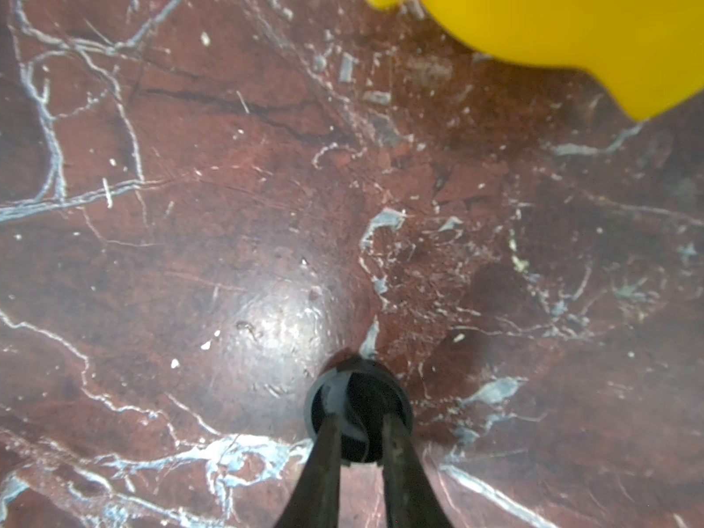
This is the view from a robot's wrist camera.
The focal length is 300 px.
* **fingertip plane to the small black round plug at (x=364, y=383):** 1 cm
